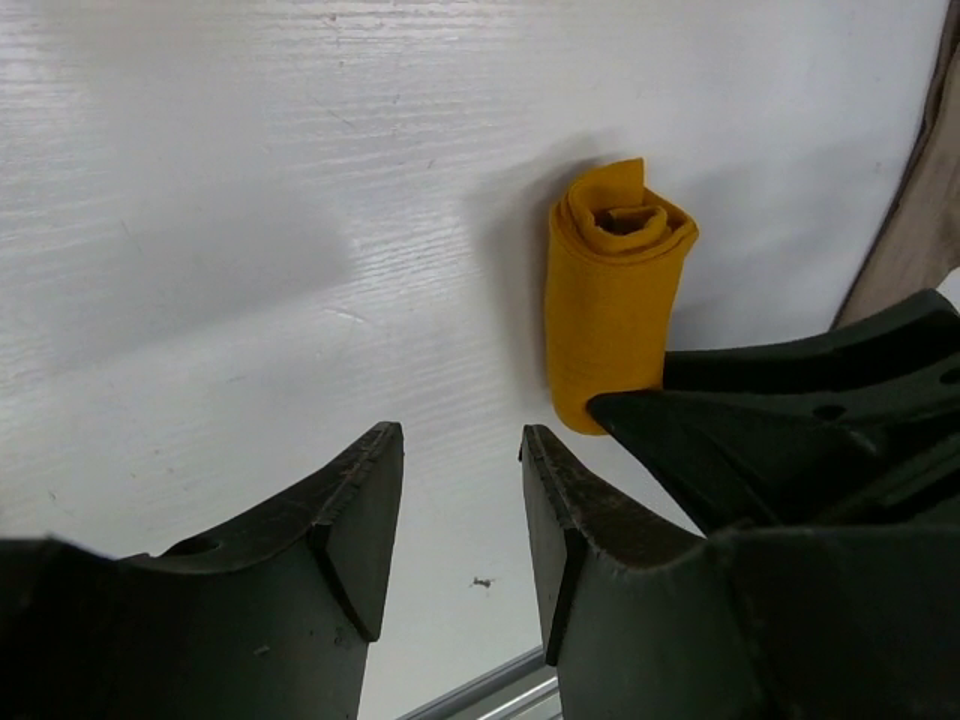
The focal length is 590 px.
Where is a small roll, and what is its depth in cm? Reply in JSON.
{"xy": [621, 243], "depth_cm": 18.6}
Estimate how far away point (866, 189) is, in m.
0.301
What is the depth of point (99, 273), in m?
0.161
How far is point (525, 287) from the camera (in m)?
0.229
